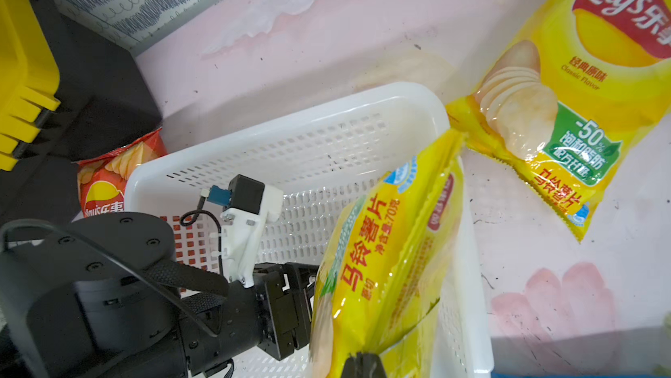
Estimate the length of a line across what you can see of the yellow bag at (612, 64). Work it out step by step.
Physical size ≈ 12.1 cm
Endpoints: (544, 4), (666, 113)
Apparent size = √((666 − 544)² + (113 − 4)²) = 164 px
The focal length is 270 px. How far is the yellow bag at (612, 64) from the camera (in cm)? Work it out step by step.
Distance from the camera = focal length × physical size ÷ apparent size = 270 × 12.1 ÷ 164 = 19.9 cm
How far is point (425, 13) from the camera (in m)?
0.31
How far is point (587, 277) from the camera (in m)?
0.26
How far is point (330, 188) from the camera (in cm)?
33.3
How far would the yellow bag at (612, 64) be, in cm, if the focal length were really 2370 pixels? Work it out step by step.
Distance from the camera = focal length × physical size ÷ apparent size = 2370 × 12.1 ÷ 164 = 174.9 cm
